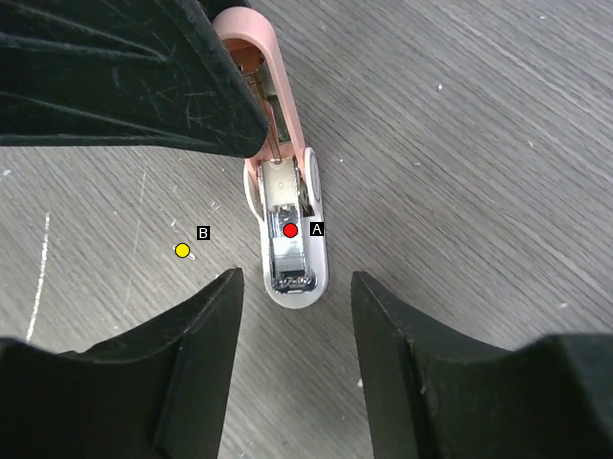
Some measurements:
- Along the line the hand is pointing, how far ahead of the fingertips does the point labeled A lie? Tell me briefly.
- 1.7 centimetres forward.
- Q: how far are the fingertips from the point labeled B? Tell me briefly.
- 6.3 centimetres from the fingertips.
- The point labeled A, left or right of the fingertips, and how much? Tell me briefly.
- 0.2 centimetres left, approximately.
